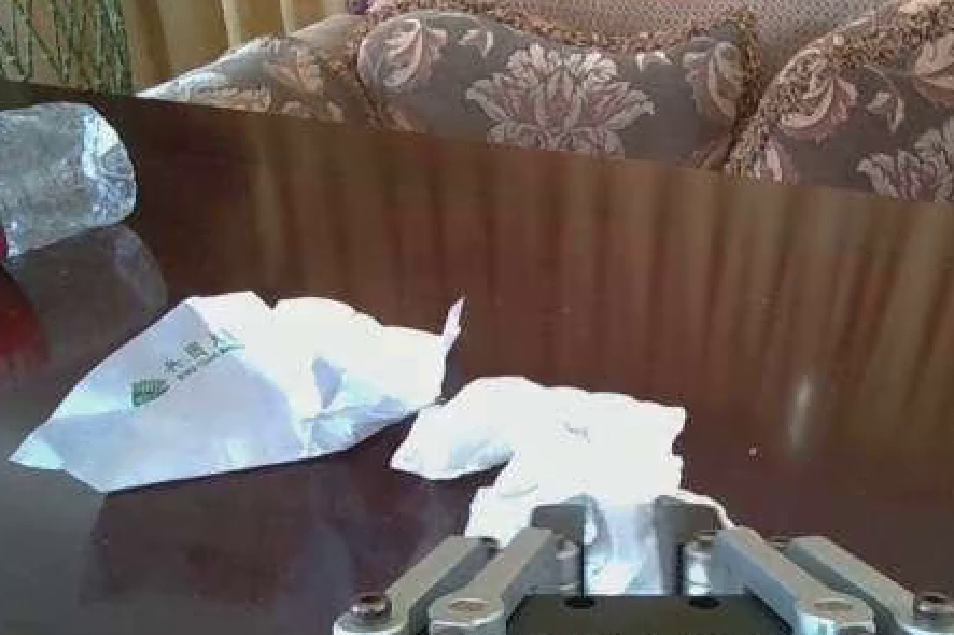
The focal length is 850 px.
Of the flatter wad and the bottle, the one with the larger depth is the bottle.
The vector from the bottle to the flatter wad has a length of 0.19 metres.
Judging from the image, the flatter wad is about 0.13 metres long.
